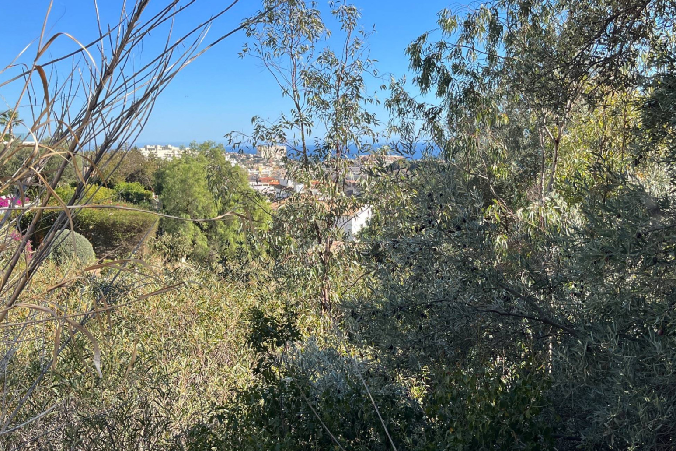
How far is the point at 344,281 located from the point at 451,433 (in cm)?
510

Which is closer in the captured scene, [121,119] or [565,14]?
[121,119]

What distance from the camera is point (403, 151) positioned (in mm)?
5876

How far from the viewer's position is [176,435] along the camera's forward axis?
9.65ft

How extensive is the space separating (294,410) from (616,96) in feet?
13.0

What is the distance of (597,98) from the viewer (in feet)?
9.81

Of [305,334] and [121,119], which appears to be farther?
[305,334]

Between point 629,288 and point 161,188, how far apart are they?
1811 centimetres

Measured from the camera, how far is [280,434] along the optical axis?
211 cm

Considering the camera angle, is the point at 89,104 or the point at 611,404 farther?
the point at 611,404

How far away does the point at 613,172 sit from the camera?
217 cm

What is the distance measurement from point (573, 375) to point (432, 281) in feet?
2.62

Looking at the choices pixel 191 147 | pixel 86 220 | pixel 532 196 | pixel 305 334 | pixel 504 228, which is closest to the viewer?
pixel 504 228

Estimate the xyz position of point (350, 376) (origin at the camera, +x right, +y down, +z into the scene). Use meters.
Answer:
(0.06, 0.69, 2.60)

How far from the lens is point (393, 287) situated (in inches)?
112

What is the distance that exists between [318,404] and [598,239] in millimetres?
1208

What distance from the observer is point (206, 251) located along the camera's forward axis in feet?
49.5

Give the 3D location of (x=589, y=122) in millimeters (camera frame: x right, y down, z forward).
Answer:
(2887, -1174, 6715)

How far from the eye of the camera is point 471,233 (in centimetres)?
267

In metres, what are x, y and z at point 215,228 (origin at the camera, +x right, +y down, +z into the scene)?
(-3.64, 0.09, 16.91)

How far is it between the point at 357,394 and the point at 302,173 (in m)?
5.20

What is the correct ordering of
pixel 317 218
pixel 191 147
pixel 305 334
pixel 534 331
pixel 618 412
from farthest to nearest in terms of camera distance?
pixel 191 147 → pixel 317 218 → pixel 305 334 → pixel 534 331 → pixel 618 412

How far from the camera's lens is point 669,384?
6.06ft
